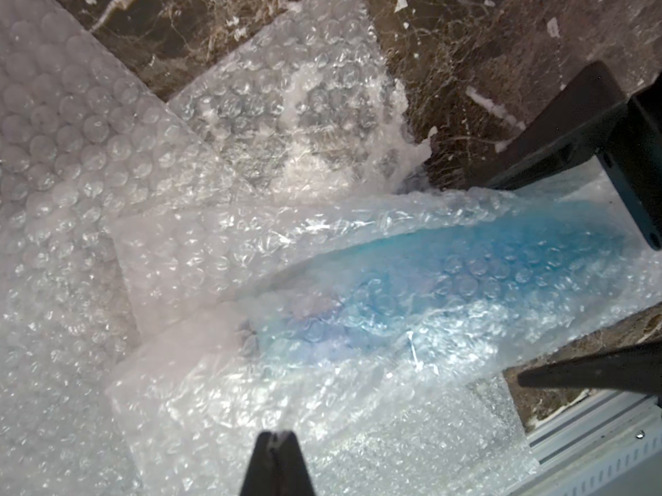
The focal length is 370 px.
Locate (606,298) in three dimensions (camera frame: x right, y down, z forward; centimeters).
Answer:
(12.8, 2.2, 20.0)

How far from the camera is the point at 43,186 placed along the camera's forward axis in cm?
14.1

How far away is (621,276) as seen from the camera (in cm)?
20.0

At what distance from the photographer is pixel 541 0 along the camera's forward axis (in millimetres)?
212

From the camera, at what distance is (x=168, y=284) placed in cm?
17.1

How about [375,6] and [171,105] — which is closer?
[171,105]

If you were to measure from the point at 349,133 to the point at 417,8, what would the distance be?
0.063m

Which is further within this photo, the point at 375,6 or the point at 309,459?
the point at 309,459

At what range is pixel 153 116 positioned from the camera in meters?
0.148

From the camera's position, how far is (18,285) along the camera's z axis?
149mm

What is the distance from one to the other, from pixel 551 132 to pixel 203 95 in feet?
0.481

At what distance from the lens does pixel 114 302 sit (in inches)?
6.67

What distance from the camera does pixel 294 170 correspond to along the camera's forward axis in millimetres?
185

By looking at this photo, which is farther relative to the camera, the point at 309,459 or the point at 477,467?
the point at 477,467

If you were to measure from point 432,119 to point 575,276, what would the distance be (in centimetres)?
9.7

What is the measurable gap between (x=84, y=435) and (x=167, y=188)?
0.136 m

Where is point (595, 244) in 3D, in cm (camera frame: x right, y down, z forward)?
(12.0, -0.2, 19.2)

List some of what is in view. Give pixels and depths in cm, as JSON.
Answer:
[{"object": "blue wine bottle", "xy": [463, 276], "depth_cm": 17.6}]
